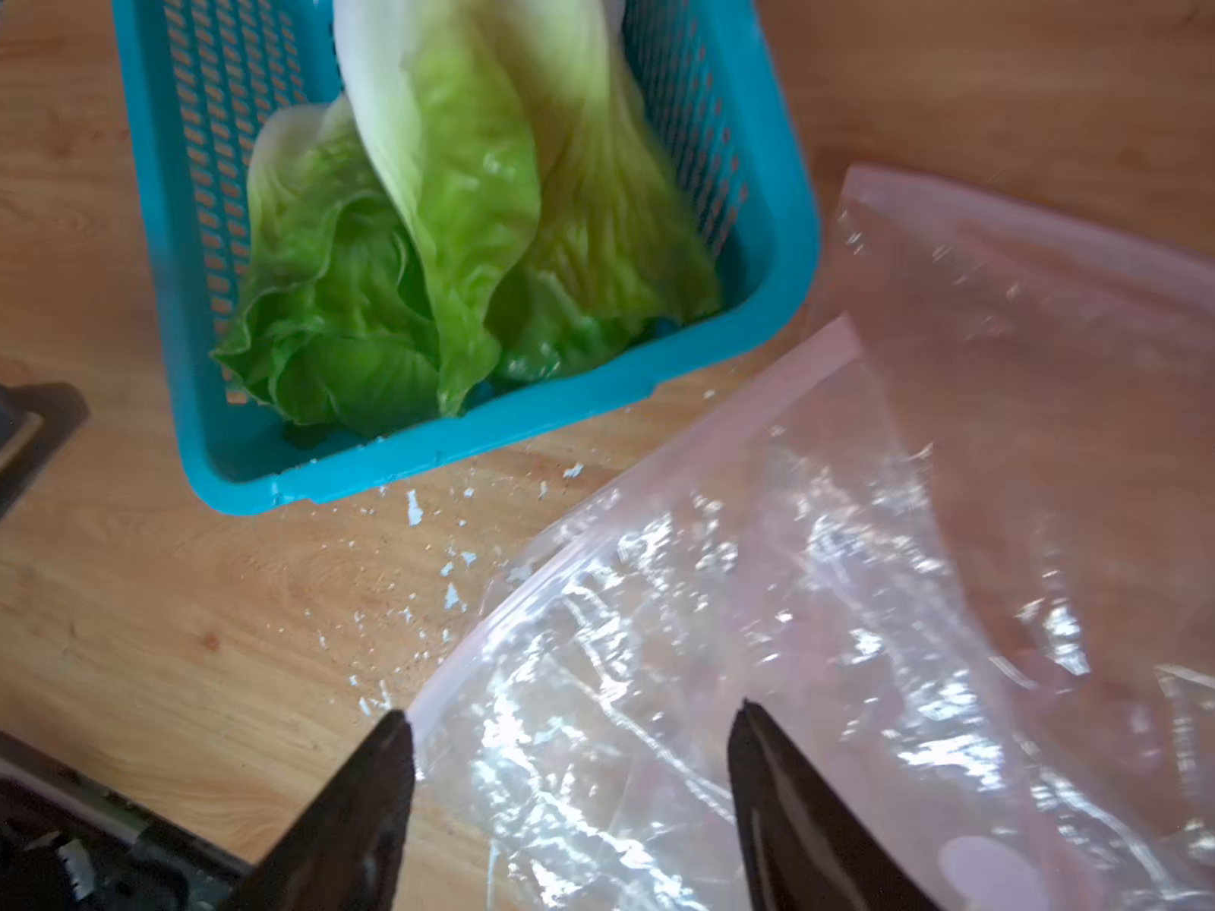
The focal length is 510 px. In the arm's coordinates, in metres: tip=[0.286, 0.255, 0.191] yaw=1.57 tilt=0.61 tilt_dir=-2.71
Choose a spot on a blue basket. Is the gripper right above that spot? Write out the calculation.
Blue basket: pixel (220, 61)
Spot straight below the gripper: (675, 579)
Gap right in the image ~ -0.238 m
Gap up in the image ~ 0.261 m
Image right, in the arm's axes = (cos(yaw), sin(yaw)) = (cos(1.57), sin(1.57)) = (0.001, 1.000)
Image up, in the arm's axes = (-sin(yaw), cos(yaw)) = (-1.000, 0.001)
Move = gap right * image right + gap up * image up = -0.238 * (0.001, 1.000) + 0.261 * (-1.000, 0.001) = (-0.261, -0.238) m
Target = tip + move = (0.286, 0.255) + (-0.261, -0.238) = (0.025, 0.017) m
Length of the move = sqrt((-0.261)**2 + (-0.238)**2) = 0.353 m
Lined up (within 0.02 m)? 0.353 >= 0.02, so no
